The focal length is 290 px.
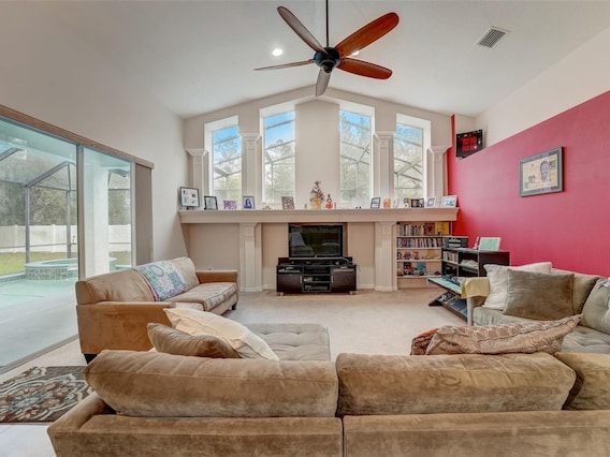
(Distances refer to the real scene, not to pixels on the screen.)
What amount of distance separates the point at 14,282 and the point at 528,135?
5759mm

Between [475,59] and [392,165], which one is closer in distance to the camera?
[475,59]

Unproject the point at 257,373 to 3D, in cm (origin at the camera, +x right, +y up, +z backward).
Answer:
(-15, -47, -95)

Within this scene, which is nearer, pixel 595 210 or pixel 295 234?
pixel 595 210

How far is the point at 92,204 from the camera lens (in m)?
3.63

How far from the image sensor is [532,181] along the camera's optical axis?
138 inches

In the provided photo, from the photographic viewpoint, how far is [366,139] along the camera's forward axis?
5738 mm

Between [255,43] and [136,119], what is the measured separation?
6.42 ft

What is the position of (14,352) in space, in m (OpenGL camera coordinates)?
(-2.56, -1.09, -2.71)

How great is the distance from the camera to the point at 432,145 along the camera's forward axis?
543 centimetres

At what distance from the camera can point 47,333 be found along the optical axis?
121 inches

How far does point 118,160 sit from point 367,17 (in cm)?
362

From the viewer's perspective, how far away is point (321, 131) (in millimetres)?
5654

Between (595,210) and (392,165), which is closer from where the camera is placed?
(595,210)

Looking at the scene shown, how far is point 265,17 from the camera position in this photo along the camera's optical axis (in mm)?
3365

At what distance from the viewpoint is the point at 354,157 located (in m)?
5.71

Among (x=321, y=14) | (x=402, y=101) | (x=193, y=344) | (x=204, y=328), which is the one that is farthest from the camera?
(x=402, y=101)

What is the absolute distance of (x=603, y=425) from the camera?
0.85m

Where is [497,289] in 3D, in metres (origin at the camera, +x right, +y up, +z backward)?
(1.92, -0.60, -2.82)

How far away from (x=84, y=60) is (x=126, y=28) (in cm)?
58

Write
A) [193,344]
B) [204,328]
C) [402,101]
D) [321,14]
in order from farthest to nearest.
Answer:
[402,101] → [321,14] → [204,328] → [193,344]

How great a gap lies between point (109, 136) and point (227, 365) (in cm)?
378

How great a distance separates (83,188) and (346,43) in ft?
10.5
